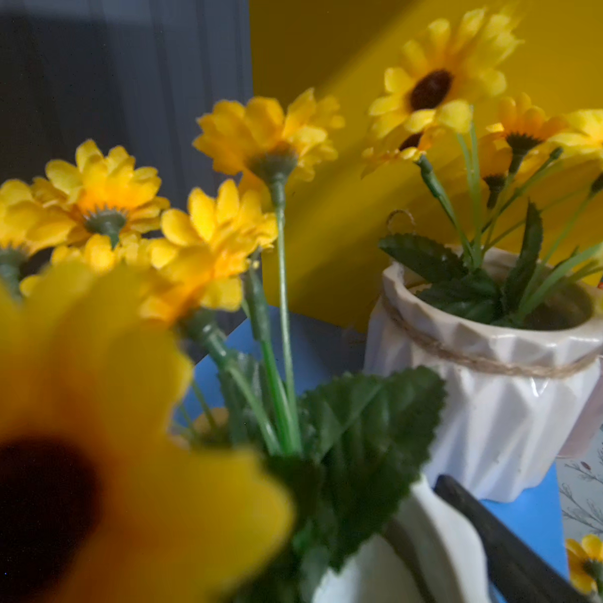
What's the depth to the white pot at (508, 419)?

12.6 centimeters.

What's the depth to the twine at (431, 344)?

13.1 centimeters.

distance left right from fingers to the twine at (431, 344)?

Right 6.3 centimeters.

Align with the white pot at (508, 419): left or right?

Right.

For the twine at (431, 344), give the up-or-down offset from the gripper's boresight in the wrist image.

Up 1.5 centimeters.

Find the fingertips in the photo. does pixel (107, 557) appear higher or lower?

Lower.

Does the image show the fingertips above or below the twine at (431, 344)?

Below.

